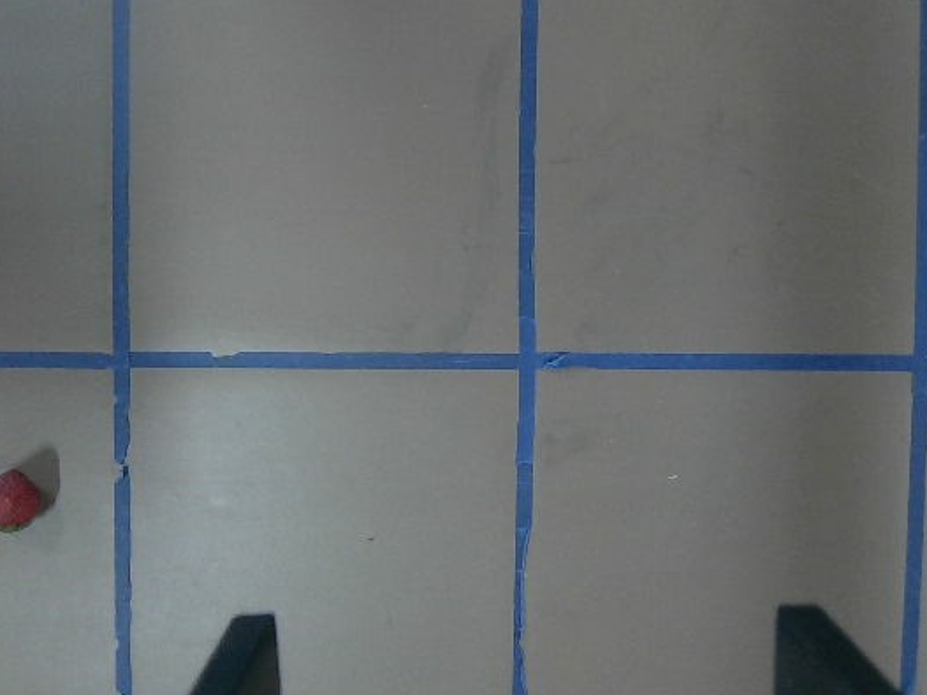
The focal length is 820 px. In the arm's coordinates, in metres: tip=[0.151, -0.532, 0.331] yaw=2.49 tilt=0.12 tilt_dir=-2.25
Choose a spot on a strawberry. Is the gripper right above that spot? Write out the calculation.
Strawberry: pixel (9, 504)
Going straight down, the gripper lands at: (485, 440)
Offset right in the picture ~ -0.275 m
Offset up in the picture ~ -0.027 m
Picture right, in the arm's axes = (cos(yaw), sin(yaw)) = (cos(2.49), sin(2.49)) = (-0.795, 0.606)
Picture up, in the arm's axes = (-sin(yaw), cos(yaw)) = (-0.606, -0.795)
Move = offset right * picture right + offset up * picture up = -0.275 * (-0.795, 0.606) + (-0.027) * (-0.606, -0.795) = (0.235, -0.145) m
Goal = tip + move = (0.151, -0.532) + (0.235, -0.145) = (0.386, -0.677) m
Length of the move = sqrt(0.235**2 + (-0.145)**2) = 0.276 m
Lined up (within 0.02 m)? 0.276 >= 0.02, so no
